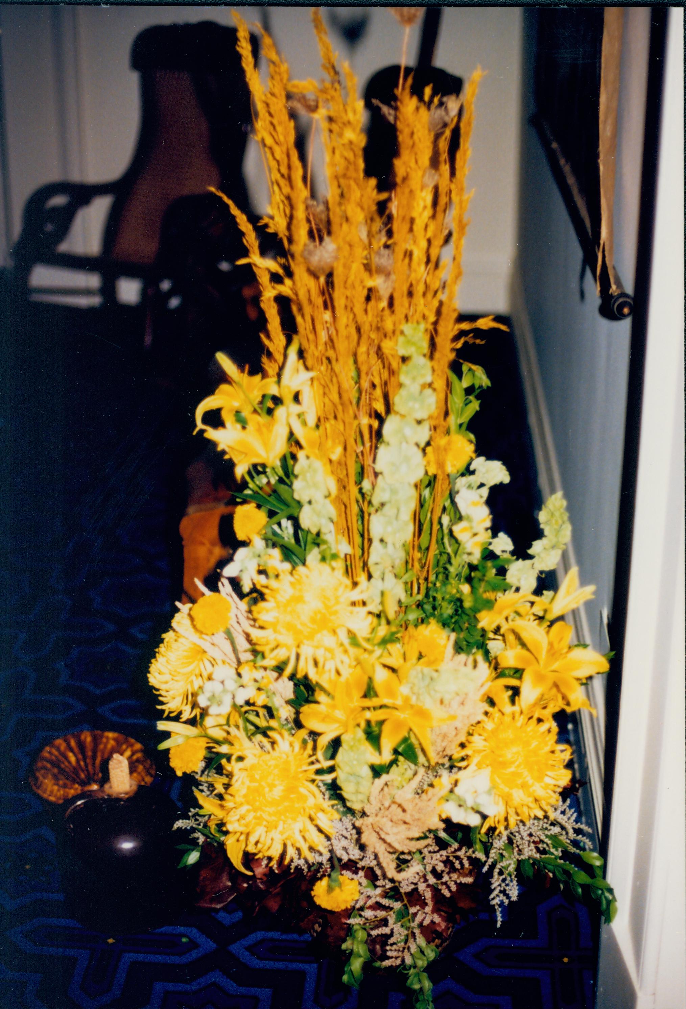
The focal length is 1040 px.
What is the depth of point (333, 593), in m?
1.004
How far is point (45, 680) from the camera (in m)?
2.045
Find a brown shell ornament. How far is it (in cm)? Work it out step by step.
Pixel: (85, 764)
Endpoints: (30, 776), (143, 752)
Size in the image = √((143 − 30)² + (776 − 752)²) = 116 px
True size ≈ 16.6 cm
Depth = focal length × true size / size in the image = 1040 × 16.6 / 116 = 148.8 cm
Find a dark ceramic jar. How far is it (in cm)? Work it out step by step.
Pixel: (121, 861)
Endpoints: (101, 792), (138, 930)
Size in the image = √((138 − 101)² + (930 − 792)²) = 143 px
True size ≈ 18.4 cm
Depth = focal length × true size / size in the image = 1040 × 18.4 / 143 = 133.8 cm
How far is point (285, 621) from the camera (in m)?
1.002
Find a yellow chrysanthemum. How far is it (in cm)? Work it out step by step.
Pixel: (271, 800)
Endpoints: (268, 734), (278, 861)
Size in the image = √((278 − 268)² + (861 − 734)²) = 127 px
True size ≈ 12.8 cm
Depth = focal length × true size / size in the image = 1040 × 12.8 / 127 = 104.8 cm
